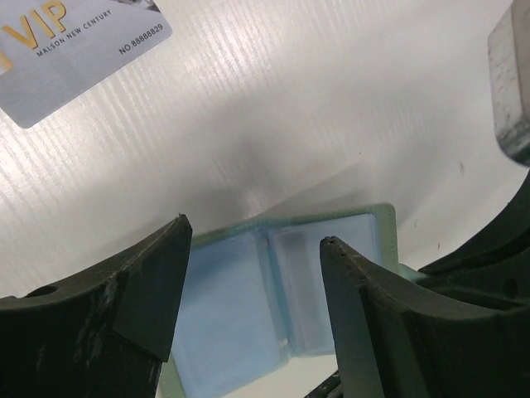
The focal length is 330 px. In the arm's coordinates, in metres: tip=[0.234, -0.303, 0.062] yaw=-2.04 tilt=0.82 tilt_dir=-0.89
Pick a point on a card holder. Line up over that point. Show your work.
Card holder: pixel (252, 313)
Going straight down, the gripper lands at: (226, 225)
Gap right in the picture ≈ 0.014 m
Gap up in the picture ≈ -0.054 m
Picture right, in the arm's axes = (cos(yaw), sin(yaw)) = (cos(-2.04), sin(-2.04)) = (-0.452, -0.892)
Picture up, in the arm's axes = (-sin(yaw), cos(yaw)) = (0.892, -0.452)
Move = gap right * picture right + gap up * picture up = 0.014 * (-0.452, -0.892) + (-0.054) * (0.892, -0.452) = (-0.054, 0.012) m
New position = tip + move = (0.234, -0.303) + (-0.054, 0.012) = (0.180, -0.291) m
Length of the move = sqrt((-0.054)^2 + 0.012^2) = 0.055 m
Already lined up (within 0.02 m)? 0.055 >= 0.02, so no
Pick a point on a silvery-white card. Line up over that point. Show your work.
Silvery-white card: pixel (63, 46)
Going straight down, the gripper lands at: (226, 225)
Gap right in the picture ≈ -0.074 m
Gap up in the picture ≈ 0.089 m
Picture right, in the arm's axes = (cos(yaw), sin(yaw)) = (cos(-2.04), sin(-2.04)) = (-0.452, -0.892)
Picture up, in the arm's axes = (-sin(yaw), cos(yaw)) = (0.892, -0.452)
Move = gap right * picture right + gap up * picture up = -0.074 * (-0.452, -0.892) + 0.089 * (0.892, -0.452) = (0.113, 0.026) m
New position = tip + move = (0.234, -0.303) + (0.113, 0.026) = (0.347, -0.277) m
Length of the move = sqrt(0.113^2 + 0.026^2) = 0.116 m
Already lined up (within 0.02 m)? 0.116 >= 0.02, so no
